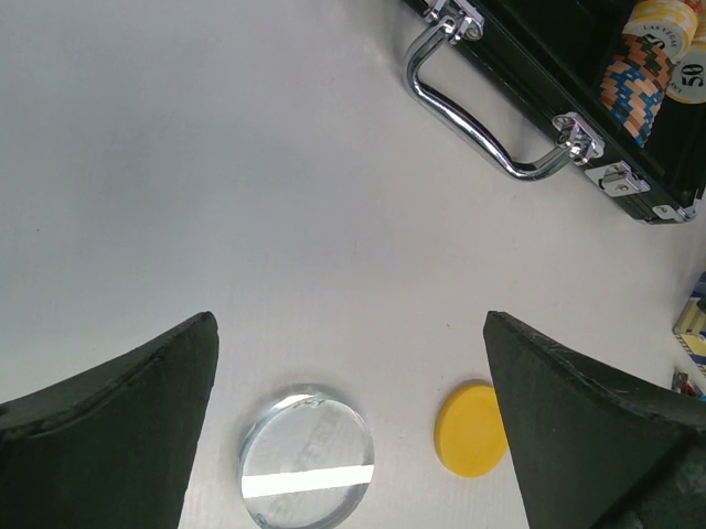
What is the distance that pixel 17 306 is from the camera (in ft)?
0.554

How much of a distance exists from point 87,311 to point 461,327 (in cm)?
17.7

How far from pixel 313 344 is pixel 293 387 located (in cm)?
2.1

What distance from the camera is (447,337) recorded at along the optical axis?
0.251m

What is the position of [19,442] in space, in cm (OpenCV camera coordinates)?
(-4.4, 2.3, 6.1)

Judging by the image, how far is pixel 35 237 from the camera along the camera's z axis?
0.171 metres

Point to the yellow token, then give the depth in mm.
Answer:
(471, 428), 255 mm

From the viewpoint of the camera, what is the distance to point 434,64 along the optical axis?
0.243 meters

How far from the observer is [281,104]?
8.25 inches

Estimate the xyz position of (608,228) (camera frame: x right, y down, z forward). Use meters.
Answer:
(0.166, -0.023, 0.305)

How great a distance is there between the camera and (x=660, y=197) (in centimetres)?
27.0

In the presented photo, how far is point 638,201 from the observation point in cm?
27.9

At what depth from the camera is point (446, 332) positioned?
9.86 inches

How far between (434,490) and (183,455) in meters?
0.173

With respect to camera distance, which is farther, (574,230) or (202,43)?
(574,230)

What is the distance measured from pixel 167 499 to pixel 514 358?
9.1cm

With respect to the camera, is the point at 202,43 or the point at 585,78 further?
the point at 585,78

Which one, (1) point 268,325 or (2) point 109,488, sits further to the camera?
(1) point 268,325

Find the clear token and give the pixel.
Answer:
(306, 456)
